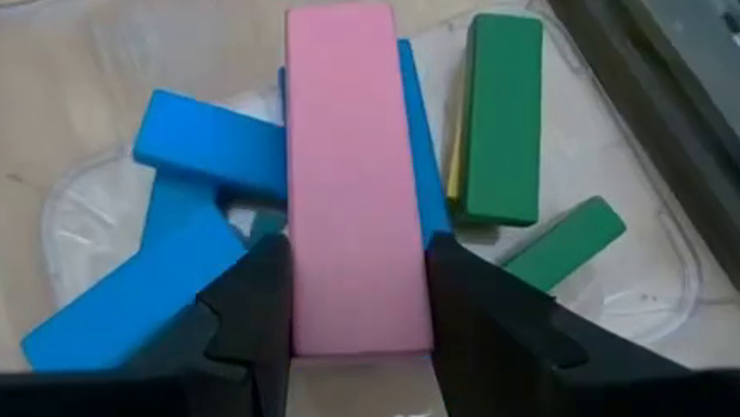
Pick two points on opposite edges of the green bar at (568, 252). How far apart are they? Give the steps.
Real span ≈ 1.6 cm
Opposite edges: (549, 227), (579, 266)
Span in the image = √((579 − 549)² + (266 − 227)²) = 49 px
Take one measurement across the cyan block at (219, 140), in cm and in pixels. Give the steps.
Real span ≈ 2.6 cm
Opposite edges: (207, 181), (229, 111)
Span in the image = √((229 − 207)² + (181 − 111)²) = 73 px
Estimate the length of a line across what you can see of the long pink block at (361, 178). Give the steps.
Real span ≈ 2.4 cm
Opposite edges: (289, 181), (412, 176)
Span in the image = √((412 − 289)² + (181 − 176)²) = 123 px
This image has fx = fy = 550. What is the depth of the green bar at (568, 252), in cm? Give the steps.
Depth = focal length × real span / span in the image = 550 × 1.6 / 49 = 18.0 cm
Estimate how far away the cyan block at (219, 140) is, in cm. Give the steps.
Depth = focal length × real span / span in the image = 550 × 2.6 / 73 = 19.6 cm
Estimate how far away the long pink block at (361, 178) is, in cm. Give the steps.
Depth = focal length × real span / span in the image = 550 × 2.4 / 123 = 10.7 cm
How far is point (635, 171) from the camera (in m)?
0.22
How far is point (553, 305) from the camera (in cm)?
7.6
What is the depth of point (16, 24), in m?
0.25
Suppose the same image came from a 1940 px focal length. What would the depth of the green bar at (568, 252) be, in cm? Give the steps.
Depth = focal length × real span / span in the image = 1940 × 1.6 / 49 = 63.3 cm
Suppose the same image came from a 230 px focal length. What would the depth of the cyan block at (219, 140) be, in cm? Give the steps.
Depth = focal length × real span / span in the image = 230 × 2.6 / 73 = 8.2 cm
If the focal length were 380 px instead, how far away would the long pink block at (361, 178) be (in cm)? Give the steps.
Depth = focal length × real span / span in the image = 380 × 2.4 / 123 = 7.4 cm
